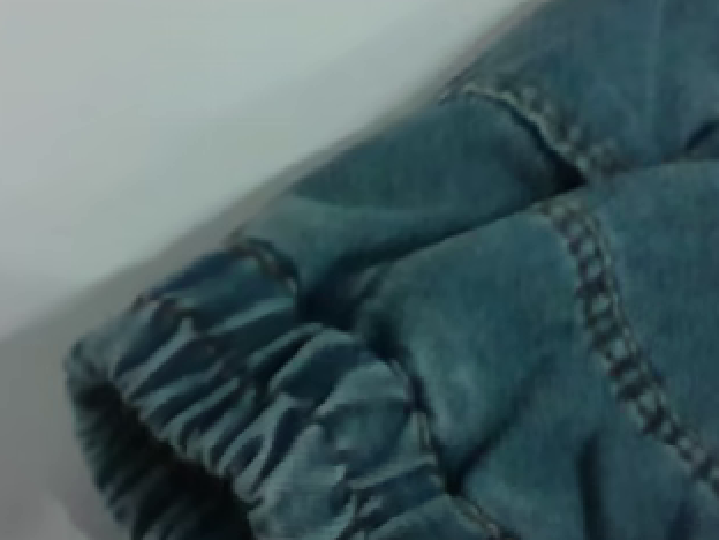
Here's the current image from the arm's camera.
> Who's closer to the camera, pixel <171, 56> or pixel <14, 469>?
Pixel <14, 469> is the nearer one.
> So how far away from us is pixel <526, 236> in this picture?
The camera is 26.4 cm from pixel <526, 236>.
> For this image, determine the depth of pixel <111, 139>.
28.5 cm or so.
> How far does pixel <194, 54> lie from the point of view of this shot?
It's roughly 30.0 cm from the lens.
> How far does pixel <715, 298> lie from the point of view of this shot?
It's about 28.1 cm away.
> Range to pixel <392, 321>?
That's 24.6 cm.
> how far between pixel <111, 139> and pixel <392, 321>
It comes to 7.8 cm.
